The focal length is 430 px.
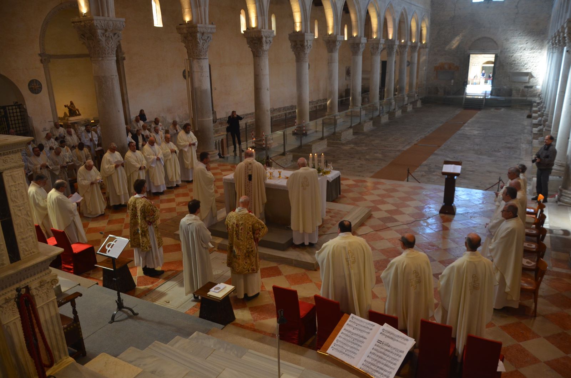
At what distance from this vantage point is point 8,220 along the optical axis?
3.59 metres

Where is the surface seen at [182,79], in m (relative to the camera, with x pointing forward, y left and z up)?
(20.22, 4.83, 5.15)

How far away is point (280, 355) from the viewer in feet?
16.6

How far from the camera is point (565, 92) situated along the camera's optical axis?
40.1ft

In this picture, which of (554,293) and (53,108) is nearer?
(554,293)

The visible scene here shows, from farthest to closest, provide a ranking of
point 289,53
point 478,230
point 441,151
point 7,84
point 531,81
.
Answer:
point 531,81, point 289,53, point 441,151, point 7,84, point 478,230

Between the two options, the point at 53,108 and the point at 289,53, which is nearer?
the point at 53,108

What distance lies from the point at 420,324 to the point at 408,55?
41.4 m

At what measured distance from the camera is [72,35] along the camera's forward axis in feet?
58.1

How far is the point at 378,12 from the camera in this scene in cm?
2534

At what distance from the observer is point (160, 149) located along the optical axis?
11.8 metres

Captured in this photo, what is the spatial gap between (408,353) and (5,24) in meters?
15.2

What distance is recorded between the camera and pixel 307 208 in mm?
7961

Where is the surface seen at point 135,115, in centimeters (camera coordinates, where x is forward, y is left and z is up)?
(1803, 629, 309)

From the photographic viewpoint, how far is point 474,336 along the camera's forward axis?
14.1 feet

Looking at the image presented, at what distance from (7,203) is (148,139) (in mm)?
8327

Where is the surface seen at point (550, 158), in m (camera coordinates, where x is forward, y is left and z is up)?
(10.95, -6.73, 0.78)

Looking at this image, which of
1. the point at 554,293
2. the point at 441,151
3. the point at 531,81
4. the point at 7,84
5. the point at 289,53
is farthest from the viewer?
the point at 531,81

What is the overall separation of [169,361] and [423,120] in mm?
25758

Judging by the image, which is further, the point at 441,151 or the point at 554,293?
the point at 441,151

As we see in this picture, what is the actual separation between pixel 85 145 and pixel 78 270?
8.06m

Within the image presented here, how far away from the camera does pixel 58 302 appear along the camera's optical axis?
4957 millimetres

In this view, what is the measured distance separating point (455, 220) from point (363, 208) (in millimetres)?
2089
